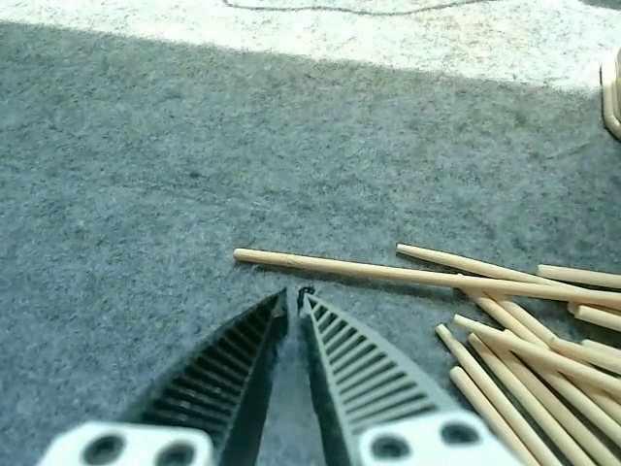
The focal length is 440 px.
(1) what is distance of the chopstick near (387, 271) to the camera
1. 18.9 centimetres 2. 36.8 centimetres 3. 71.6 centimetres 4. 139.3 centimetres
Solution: 1
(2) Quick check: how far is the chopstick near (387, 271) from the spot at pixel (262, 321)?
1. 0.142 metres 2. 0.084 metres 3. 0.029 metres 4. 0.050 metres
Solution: 2
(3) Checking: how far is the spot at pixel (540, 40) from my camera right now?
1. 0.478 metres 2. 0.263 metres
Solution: 2
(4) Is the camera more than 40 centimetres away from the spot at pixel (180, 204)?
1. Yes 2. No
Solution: 2
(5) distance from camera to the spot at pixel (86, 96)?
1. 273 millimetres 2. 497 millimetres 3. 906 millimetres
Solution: 1
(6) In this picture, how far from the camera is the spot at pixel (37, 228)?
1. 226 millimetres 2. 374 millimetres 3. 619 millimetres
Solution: 1
